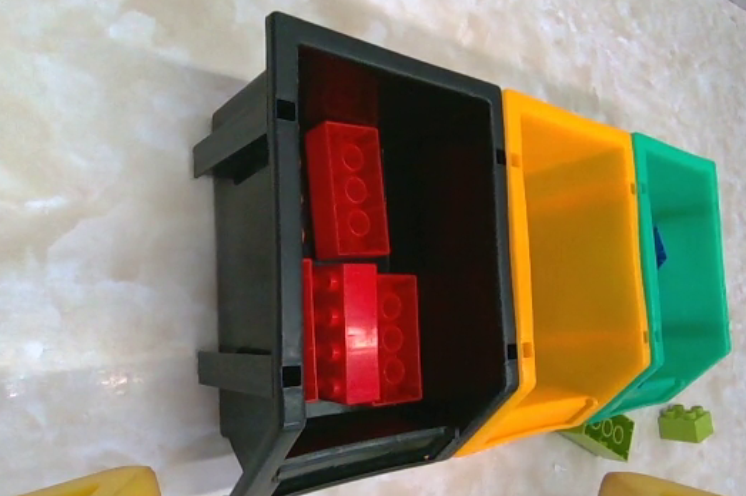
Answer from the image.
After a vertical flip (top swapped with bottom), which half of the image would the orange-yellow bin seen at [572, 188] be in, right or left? right
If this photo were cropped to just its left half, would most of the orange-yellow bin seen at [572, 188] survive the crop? no
